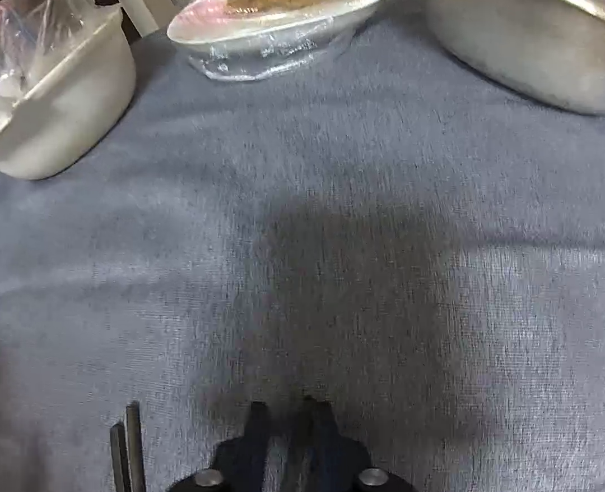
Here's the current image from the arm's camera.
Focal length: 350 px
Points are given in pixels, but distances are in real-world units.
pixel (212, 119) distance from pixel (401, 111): 11.7 cm
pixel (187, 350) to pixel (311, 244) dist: 7.1 cm
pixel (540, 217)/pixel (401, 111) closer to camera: pixel (540, 217)
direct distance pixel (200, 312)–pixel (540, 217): 16.7 cm
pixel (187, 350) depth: 13.7 cm
